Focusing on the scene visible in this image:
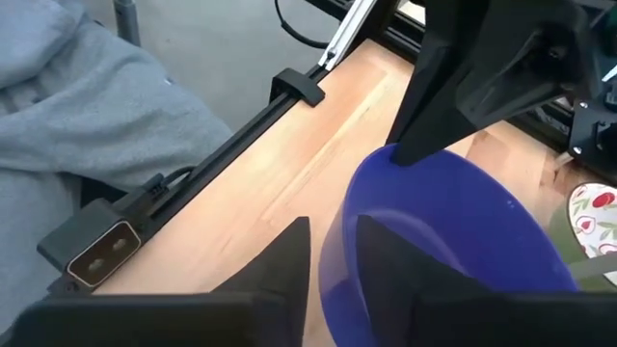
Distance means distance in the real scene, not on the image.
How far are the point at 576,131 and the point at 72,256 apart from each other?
554mm

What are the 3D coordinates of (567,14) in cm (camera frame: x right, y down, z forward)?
(8.2, -5.0, 9.6)

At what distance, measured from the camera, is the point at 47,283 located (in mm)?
434

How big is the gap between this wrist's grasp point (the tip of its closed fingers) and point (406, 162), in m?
0.062

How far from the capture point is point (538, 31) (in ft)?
0.347

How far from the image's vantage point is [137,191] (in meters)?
0.227

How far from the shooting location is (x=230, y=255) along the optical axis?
257 millimetres

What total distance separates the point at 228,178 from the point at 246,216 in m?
0.041

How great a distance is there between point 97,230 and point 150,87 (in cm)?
41.9

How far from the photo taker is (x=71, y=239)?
18.9 centimetres

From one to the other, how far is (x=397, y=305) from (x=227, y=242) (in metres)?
0.212

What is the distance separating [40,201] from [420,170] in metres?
0.543

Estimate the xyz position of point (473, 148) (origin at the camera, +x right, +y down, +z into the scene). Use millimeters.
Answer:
(208, -34, 384)

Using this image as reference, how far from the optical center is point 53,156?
458 millimetres

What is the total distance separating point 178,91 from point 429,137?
0.542 m

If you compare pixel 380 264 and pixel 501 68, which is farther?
pixel 501 68

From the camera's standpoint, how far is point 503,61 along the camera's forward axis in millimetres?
114

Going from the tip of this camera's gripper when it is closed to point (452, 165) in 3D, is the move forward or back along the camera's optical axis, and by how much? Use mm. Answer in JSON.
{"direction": "forward", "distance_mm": 51}

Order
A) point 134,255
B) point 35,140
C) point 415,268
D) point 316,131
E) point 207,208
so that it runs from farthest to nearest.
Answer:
1. point 35,140
2. point 316,131
3. point 207,208
4. point 134,255
5. point 415,268

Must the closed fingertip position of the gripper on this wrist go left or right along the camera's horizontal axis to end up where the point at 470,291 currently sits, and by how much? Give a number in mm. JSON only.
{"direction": "right", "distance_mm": 21}

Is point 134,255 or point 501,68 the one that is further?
point 134,255

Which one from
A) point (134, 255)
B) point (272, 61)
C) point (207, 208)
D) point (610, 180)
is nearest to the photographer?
point (134, 255)

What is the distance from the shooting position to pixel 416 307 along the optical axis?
2.43 inches

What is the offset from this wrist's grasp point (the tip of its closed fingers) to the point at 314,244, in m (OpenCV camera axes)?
(-0.002, 0.042, 0.167)

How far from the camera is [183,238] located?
0.255 meters

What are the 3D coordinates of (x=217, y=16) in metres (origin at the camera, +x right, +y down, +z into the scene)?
(-0.499, -0.904, 1.757)

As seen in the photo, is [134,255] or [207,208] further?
[207,208]
